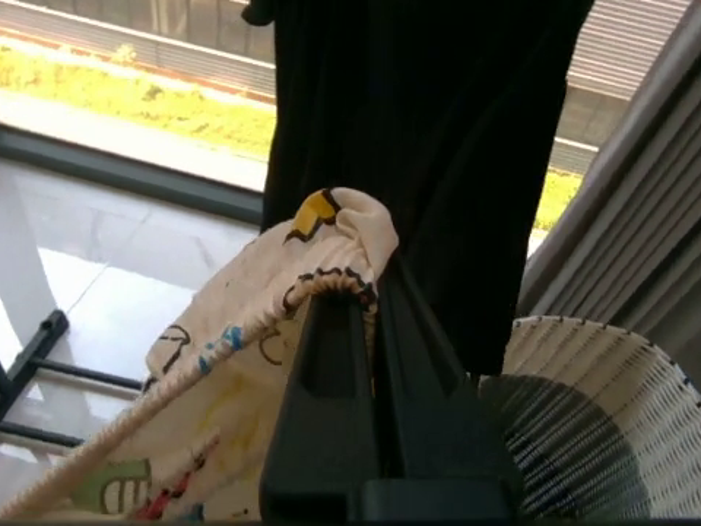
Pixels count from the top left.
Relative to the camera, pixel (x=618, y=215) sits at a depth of 1.56 metres.
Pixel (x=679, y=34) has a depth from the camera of 1.32 metres.
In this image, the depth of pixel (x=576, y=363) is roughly 1.06 metres.
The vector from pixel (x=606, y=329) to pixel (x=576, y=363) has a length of 0.11 metres.
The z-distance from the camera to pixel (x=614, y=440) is 1.06 metres.
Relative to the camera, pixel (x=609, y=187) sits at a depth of 1.56 metres.
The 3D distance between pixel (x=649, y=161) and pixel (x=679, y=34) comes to 0.35 metres.
